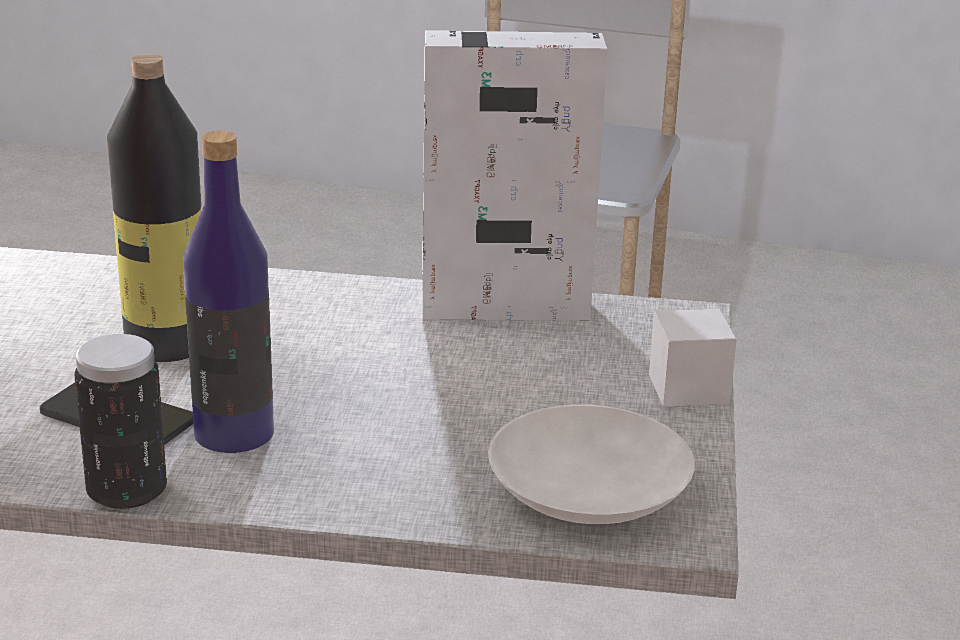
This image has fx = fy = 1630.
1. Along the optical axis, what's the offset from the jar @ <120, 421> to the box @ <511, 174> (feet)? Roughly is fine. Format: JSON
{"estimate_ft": 1}
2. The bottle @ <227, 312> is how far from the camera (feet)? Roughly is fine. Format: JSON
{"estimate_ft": 5}
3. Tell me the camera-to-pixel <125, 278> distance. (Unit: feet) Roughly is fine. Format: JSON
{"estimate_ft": 5}
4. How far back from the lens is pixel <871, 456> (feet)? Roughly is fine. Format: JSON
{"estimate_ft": 10}
